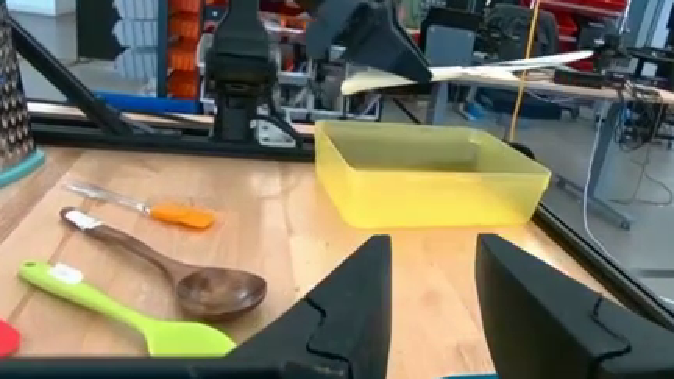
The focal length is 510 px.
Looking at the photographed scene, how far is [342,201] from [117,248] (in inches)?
8.70

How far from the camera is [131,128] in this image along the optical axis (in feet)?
2.158

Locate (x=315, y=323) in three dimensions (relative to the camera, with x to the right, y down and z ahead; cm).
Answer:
(-0.3, 1.7, 6.7)

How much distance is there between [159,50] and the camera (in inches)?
97.08

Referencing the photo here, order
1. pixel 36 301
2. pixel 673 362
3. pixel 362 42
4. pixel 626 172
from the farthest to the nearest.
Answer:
1. pixel 626 172
2. pixel 362 42
3. pixel 36 301
4. pixel 673 362

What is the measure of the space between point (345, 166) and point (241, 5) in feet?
0.847

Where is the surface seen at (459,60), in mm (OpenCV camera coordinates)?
(556, -586, 2219)

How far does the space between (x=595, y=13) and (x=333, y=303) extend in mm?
5207

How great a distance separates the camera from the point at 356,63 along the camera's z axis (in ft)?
1.440

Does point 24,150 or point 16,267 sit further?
point 24,150

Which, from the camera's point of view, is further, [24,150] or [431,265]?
[24,150]

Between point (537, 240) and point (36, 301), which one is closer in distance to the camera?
point (36, 301)

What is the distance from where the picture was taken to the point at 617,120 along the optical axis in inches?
108.00

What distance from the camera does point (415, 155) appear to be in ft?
2.327

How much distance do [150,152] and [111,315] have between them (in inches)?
13.43

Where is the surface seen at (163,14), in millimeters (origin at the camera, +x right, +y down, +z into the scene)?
(-798, -810, 2371)

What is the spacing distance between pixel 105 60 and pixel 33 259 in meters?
3.765

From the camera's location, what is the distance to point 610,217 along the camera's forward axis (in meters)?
2.869

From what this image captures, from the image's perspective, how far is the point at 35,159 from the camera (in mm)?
575

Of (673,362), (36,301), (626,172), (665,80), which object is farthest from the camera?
(665,80)

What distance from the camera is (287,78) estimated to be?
2.188 m

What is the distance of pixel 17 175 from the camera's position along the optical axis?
21.33 inches
